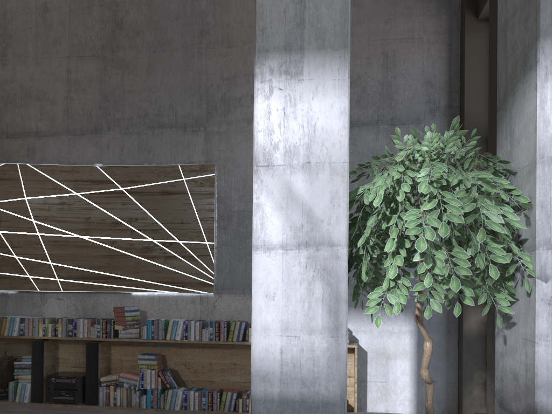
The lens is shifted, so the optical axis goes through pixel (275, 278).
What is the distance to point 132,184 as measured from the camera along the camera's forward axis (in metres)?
5.65

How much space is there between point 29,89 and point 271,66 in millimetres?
5101

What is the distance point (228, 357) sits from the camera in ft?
18.0

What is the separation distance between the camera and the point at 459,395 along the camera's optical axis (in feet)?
16.7

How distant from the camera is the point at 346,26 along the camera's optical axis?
1980 mm

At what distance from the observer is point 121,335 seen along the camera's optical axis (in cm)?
534

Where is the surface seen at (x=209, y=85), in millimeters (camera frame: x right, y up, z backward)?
(-784, 2270, -5566)

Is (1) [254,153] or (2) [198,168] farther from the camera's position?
(2) [198,168]

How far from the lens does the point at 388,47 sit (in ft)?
17.4

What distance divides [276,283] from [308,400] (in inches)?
20.1

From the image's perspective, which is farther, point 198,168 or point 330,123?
point 198,168

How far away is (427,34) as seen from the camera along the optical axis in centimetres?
525

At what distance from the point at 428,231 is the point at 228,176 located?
4.02 meters

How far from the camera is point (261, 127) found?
2.02m

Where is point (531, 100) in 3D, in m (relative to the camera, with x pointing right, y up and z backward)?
(1.05, 0.73, -1.93)

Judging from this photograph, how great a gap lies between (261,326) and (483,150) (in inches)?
159

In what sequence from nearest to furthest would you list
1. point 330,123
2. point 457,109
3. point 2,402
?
point 330,123
point 457,109
point 2,402

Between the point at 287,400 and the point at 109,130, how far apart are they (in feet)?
15.9

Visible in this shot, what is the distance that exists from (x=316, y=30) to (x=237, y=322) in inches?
143

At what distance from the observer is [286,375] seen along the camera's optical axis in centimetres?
200

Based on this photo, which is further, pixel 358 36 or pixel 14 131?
pixel 14 131

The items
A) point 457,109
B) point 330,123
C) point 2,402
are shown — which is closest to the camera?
point 330,123

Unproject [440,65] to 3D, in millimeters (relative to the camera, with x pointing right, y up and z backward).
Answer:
(1814, 2351, -5223)
